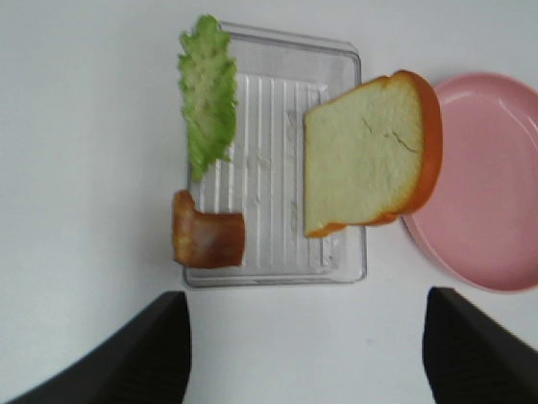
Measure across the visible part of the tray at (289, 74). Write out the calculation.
True size ≈ 21.9 cm
Opposite edges: (274, 31), (274, 284)
Apparent size = 284 - 31 = 253 px
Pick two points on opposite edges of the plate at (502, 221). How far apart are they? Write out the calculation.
True size ≈ 20.0 cm
Opposite edges: (479, 286), (528, 88)
Apparent size = √((528 - 479)² + (286 - 88)²) = 204 px
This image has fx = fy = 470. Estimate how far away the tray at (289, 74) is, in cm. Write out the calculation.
Distance from the camera = focal length × true size / apparent size = 470 × 21.9 / 253 = 40.7 cm
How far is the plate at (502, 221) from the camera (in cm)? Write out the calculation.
Distance from the camera = focal length × true size / apparent size = 470 × 20.0 / 204 = 46.1 cm
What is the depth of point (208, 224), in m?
0.360
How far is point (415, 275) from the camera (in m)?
0.421
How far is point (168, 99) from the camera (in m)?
0.374
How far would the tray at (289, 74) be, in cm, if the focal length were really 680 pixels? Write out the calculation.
Distance from the camera = focal length × true size / apparent size = 680 × 21.9 / 253 = 58.9 cm
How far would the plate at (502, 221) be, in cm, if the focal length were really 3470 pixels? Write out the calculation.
Distance from the camera = focal length × true size / apparent size = 3470 × 20.0 / 204 = 340.2 cm
